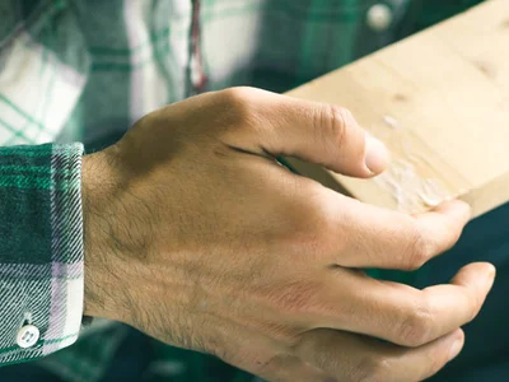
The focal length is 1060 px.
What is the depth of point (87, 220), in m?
0.424
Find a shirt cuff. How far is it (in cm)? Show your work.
Pixel: (24, 251)
Edge pixels: (19, 360), (27, 147)
Size in the image = √((27 − 19)² + (360 − 147)²) = 213 px
Physical size ≈ 8.5 cm
Depth = focal length × physical size ÷ size in the image = 1060 × 8.5 ÷ 213 = 42.3 cm
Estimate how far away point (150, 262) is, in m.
0.422
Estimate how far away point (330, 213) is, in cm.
40.1
